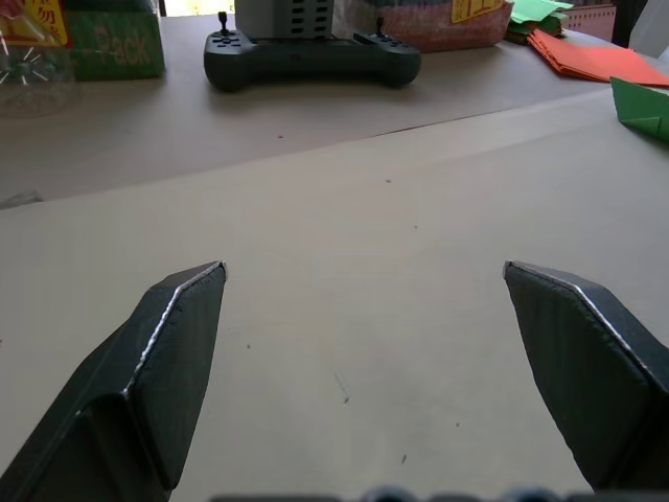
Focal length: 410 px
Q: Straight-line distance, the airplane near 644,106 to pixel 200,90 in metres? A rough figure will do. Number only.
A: 0.40
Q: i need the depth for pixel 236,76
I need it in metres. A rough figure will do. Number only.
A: 0.35
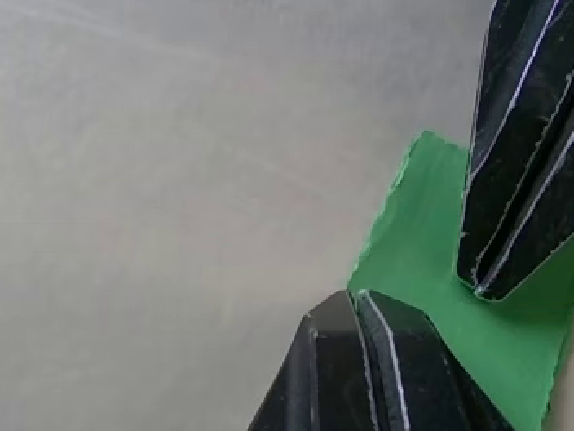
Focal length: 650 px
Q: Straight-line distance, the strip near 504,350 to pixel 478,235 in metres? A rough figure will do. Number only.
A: 0.02
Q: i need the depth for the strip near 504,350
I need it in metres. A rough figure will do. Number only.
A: 0.10
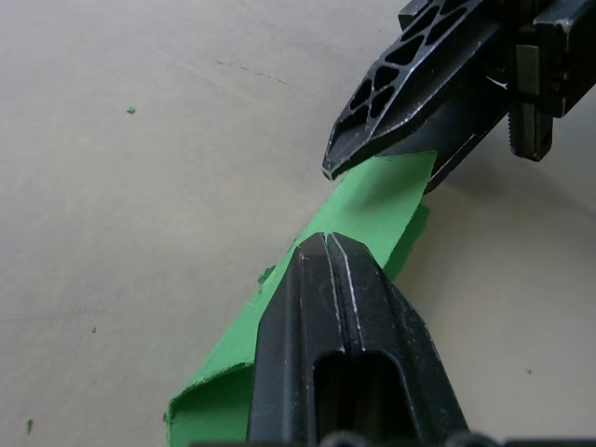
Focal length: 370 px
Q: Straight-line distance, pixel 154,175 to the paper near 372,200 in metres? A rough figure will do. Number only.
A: 0.08
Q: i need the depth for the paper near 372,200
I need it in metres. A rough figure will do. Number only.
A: 0.13
